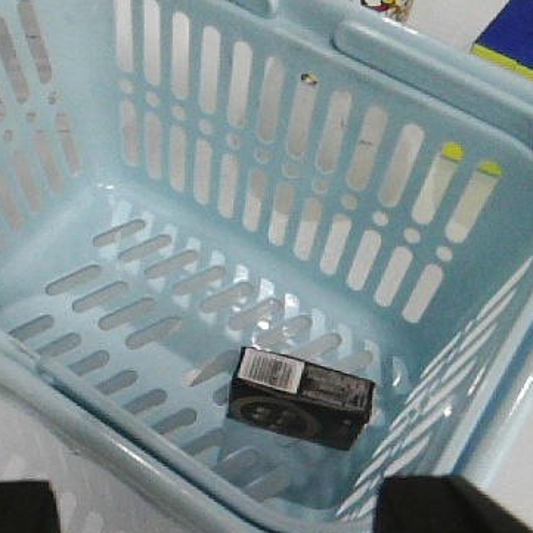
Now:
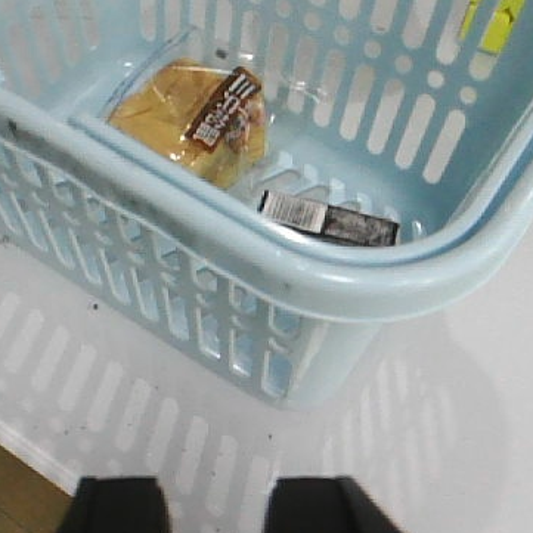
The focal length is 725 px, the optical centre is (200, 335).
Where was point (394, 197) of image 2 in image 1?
[374, 330]
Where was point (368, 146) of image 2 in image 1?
[348, 283]
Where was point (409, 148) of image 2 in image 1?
[388, 290]
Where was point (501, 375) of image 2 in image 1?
hidden
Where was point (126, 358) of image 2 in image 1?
[106, 507]
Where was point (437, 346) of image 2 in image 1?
hidden
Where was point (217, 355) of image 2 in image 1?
hidden
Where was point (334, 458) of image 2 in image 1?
out of view
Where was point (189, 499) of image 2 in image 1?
out of view
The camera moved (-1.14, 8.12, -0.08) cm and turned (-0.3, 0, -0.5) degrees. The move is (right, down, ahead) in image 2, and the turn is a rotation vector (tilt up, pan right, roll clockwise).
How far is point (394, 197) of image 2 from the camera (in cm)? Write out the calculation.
Match in image 1: (374, 330)
Lens distortion: small
Without the rotation = (374, 330) rotated by (0.3, 0, 0.5) degrees = (374, 328)
Disparity in y = 328 - 197 = 131 px
Pixels from centre = 328 - 335 = -7 px
Depth = (focal length * move down - pixels from centre * move ahead) / disparity = (725 * 8.12 - (-7) * (-0.08)) / 131 = (5887 - 0.56) / 131 = 5886.44 / 131 = 44.9 cm
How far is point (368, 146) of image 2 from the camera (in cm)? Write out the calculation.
Match in image 1: (348, 283)
Lens distortion: small
Without the rotation = (348, 283) rotated by (0.3, 0, 0.5) degrees = (349, 280)
Disparity in y = 280 - 146 = 134 px
Pixels from centre = 280 - 335 = -55 px
Depth = (focal length * move down - pixels from centre * move ahead) / disparity = (725 * 8.12 - (-55) * (-0.08)) / 134 = (5887 - 4.4) / 134 = 5882.6 / 134 = 43.9 cm
